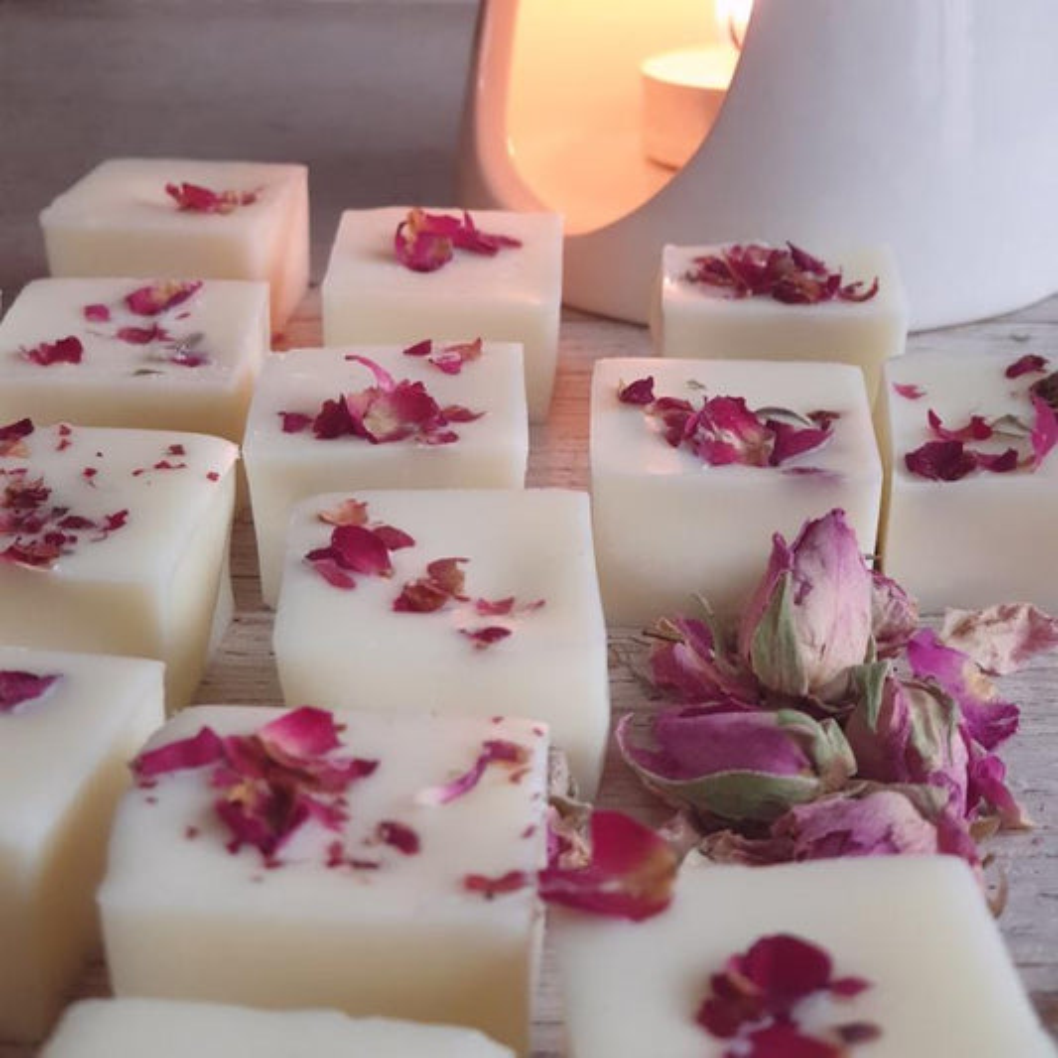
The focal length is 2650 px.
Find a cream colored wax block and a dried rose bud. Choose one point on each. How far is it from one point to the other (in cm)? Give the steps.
Cream colored wax block: at (342, 882), depth ≈ 18.7 cm
Dried rose bud: at (739, 759), depth ≈ 21.3 cm
Offset in the image plane ≈ 3.1 cm
Depth offset = 21.3 − 18.7 = 2.6 cm
Total distance = √(offset in the image plane² + depth offset²) = √(3.1² + 2.6²) = 4.0 cm
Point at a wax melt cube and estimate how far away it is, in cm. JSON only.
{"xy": [834, 908], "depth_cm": 18.5}
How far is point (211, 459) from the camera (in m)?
0.242
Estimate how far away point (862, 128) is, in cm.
29.4
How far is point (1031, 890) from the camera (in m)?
0.214
